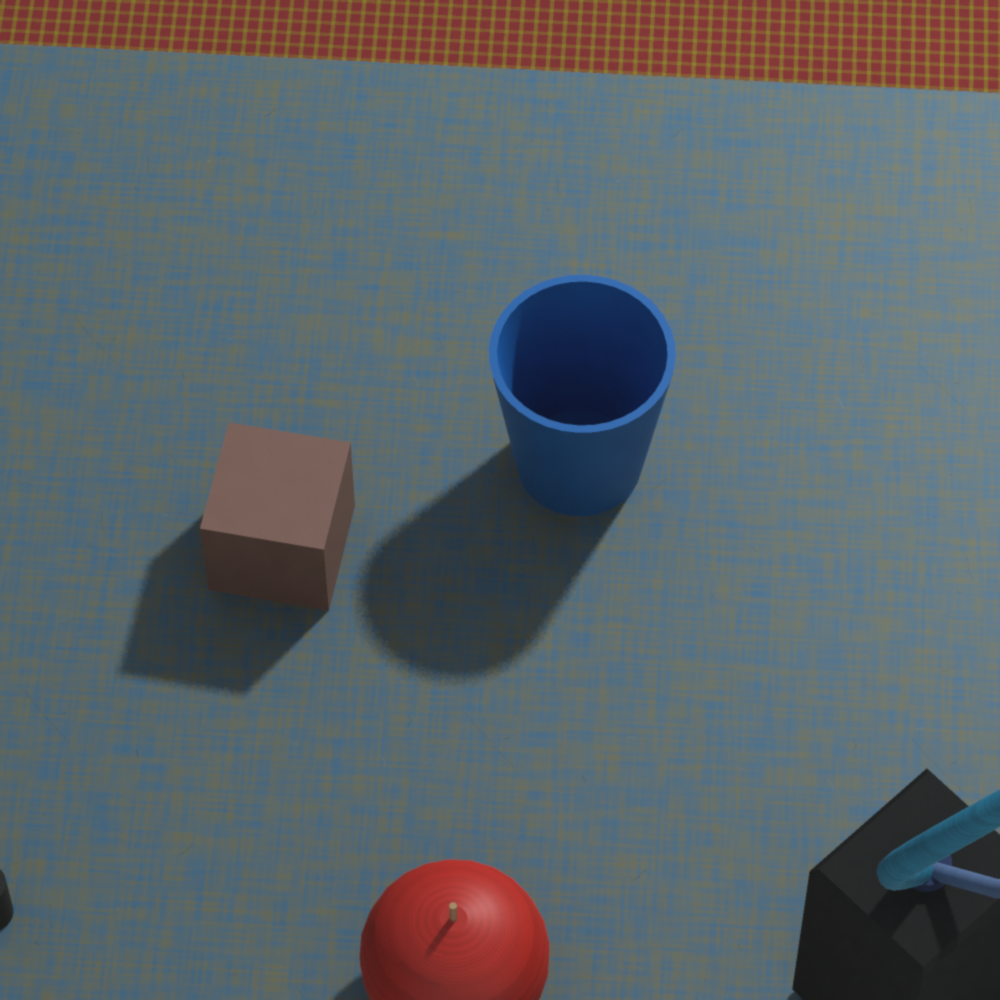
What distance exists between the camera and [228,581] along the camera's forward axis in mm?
1477

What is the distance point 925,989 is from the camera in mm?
1314

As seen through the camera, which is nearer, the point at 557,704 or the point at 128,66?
the point at 557,704

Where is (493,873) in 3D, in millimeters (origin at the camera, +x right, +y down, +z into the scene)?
(-2, 127, 1373)

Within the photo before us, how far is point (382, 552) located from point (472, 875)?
17.0 centimetres

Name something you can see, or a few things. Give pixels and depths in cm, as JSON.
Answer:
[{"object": "block", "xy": [278, 516], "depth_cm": 144.9}]

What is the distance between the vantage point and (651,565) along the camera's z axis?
1.491m

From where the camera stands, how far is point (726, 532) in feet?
4.914

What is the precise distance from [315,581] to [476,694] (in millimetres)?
71

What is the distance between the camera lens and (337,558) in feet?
4.859

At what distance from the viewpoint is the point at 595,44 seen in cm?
271.3

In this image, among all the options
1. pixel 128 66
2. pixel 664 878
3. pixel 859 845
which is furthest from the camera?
pixel 128 66

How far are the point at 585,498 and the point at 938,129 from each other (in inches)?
8.98

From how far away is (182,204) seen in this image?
5.162 feet

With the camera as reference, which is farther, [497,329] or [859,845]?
[497,329]

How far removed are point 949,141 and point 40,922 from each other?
1.563 ft

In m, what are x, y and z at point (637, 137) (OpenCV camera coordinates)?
(0.054, -0.143, 1.589)

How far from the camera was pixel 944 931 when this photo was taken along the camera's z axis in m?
1.306
